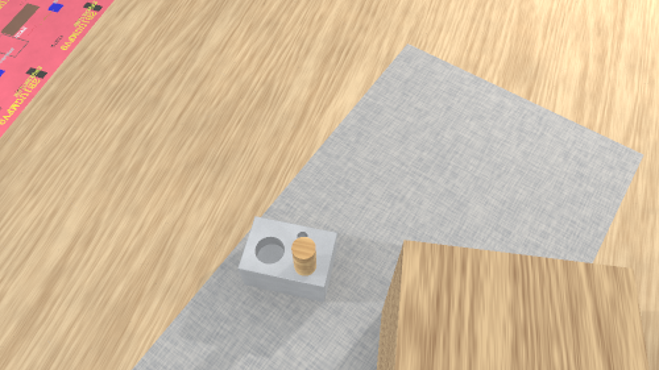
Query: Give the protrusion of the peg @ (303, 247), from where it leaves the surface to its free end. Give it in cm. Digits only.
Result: 3.4
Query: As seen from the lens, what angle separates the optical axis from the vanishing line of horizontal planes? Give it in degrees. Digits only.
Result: 59
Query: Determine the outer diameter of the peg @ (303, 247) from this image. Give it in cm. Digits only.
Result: 1.8
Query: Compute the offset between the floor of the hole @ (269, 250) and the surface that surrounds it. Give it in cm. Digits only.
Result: 1.4
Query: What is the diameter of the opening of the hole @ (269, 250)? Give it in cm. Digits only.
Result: 2.4
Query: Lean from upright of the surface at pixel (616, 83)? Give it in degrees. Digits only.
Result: 90
